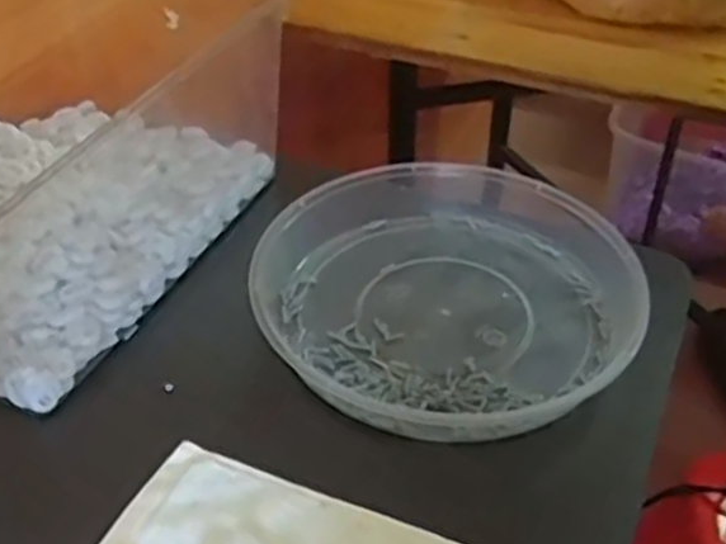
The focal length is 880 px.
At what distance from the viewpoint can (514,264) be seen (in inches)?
23.99

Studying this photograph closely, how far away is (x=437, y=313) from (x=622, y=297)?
115 millimetres

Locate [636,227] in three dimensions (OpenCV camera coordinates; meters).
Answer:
(0.634, -0.103, 2.026)

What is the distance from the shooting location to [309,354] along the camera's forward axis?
1.722ft

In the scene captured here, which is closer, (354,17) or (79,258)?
(79,258)

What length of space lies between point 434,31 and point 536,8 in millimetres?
124

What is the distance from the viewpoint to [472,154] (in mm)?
1788

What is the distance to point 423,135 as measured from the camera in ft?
5.77

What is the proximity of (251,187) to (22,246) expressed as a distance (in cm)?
17.3

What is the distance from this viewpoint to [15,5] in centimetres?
66.2

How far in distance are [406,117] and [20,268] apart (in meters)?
0.77

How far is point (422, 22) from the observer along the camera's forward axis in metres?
0.97

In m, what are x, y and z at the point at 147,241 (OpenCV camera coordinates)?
(-0.137, -0.019, 0.567)

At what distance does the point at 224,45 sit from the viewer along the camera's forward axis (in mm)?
649

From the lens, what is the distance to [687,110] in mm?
839

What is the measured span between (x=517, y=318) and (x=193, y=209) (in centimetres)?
22.7

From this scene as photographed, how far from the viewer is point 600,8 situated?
922 millimetres

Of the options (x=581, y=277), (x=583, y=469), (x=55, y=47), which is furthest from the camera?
(x=583, y=469)

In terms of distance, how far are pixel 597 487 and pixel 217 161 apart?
44.4cm

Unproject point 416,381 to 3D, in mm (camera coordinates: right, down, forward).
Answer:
(31, 64, 511)

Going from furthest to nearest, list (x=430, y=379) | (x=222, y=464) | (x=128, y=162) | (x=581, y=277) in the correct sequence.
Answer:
1. (x=128, y=162)
2. (x=581, y=277)
3. (x=430, y=379)
4. (x=222, y=464)

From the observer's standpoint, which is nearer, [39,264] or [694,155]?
[39,264]
